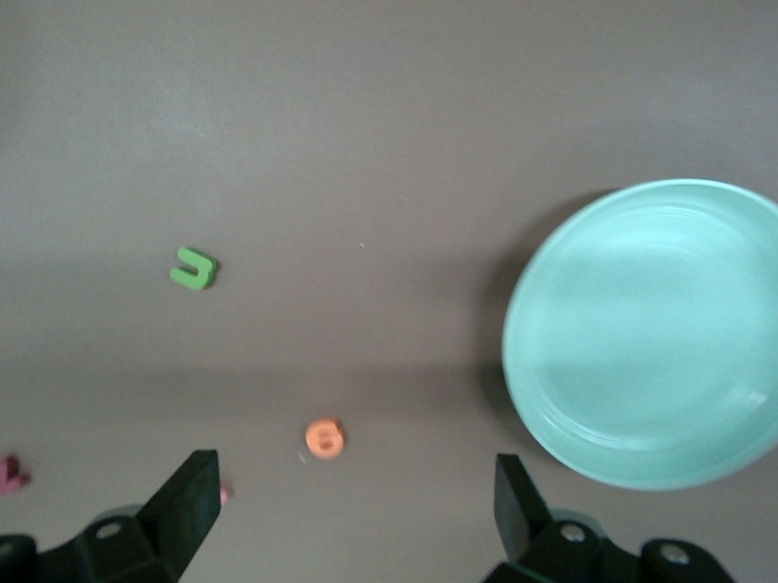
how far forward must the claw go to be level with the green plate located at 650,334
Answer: 14.5 centimeters in the pointing direction.
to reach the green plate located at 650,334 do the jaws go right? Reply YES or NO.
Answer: YES.
